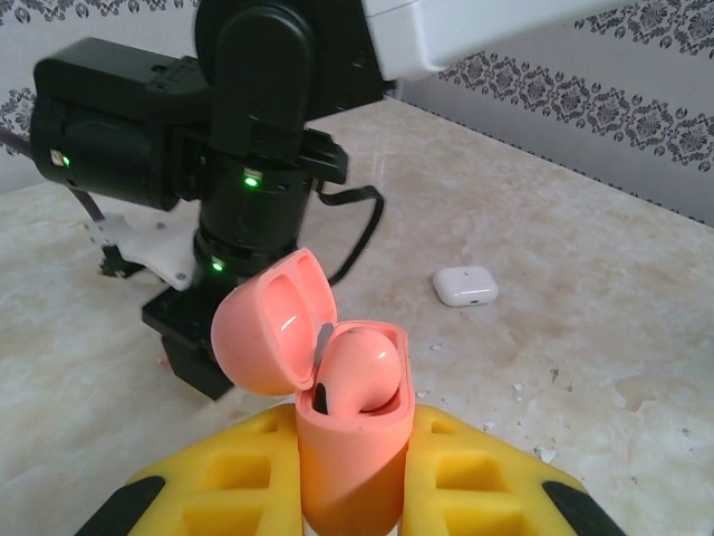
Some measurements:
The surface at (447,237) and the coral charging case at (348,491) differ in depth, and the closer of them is the coral charging case at (348,491).
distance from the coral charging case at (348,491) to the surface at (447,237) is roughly 0.460 m
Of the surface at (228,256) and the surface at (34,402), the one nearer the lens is the surface at (228,256).
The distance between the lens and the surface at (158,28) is 0.560 m.
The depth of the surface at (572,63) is 0.668 m.
